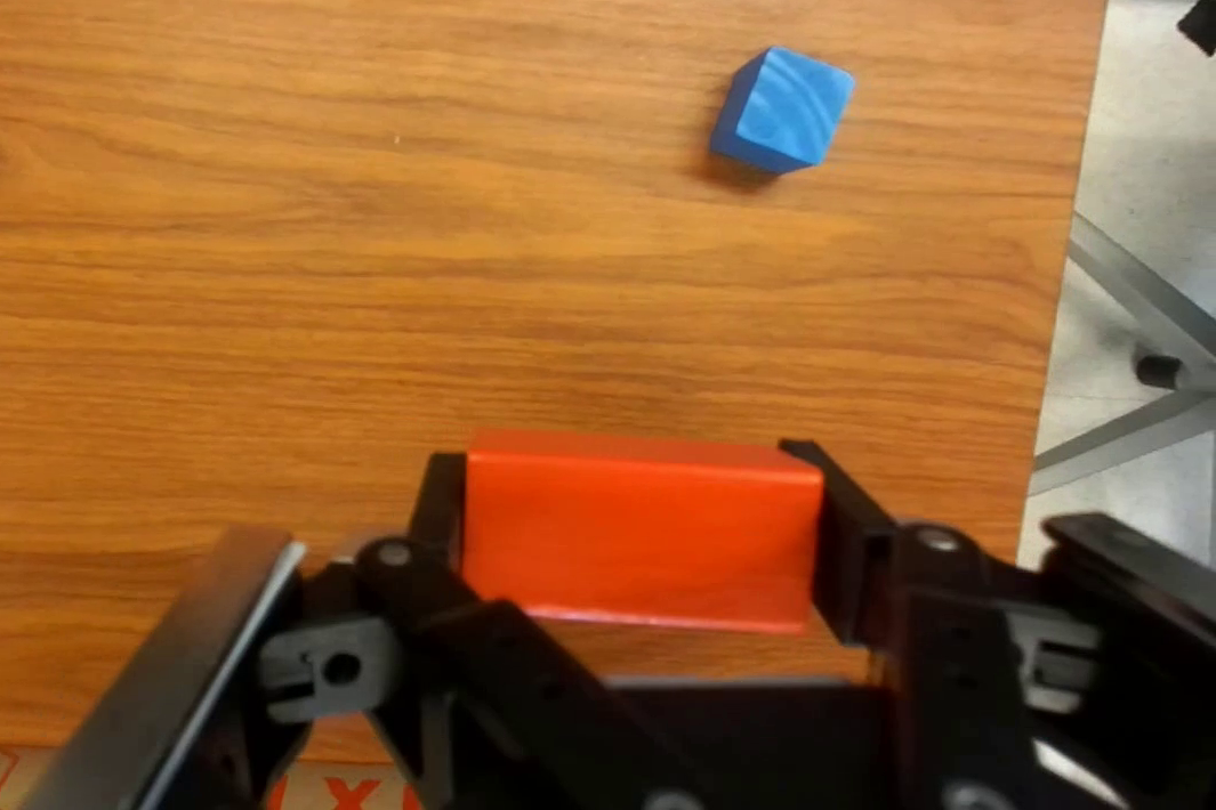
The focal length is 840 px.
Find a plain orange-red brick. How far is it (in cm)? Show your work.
Location: (639, 542)
Edge pixels: (634, 624), (647, 439)
Size in pixels = √((647 - 634)² + (624 - 439)²) = 185 px
Actual size ≈ 3.3 cm
Distance from the camera = focal length · actual size / size in pixels = 840 · 3.3 / 185 = 15.0 cm
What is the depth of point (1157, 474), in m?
1.144
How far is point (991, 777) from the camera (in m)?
0.071
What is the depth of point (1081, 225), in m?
0.978
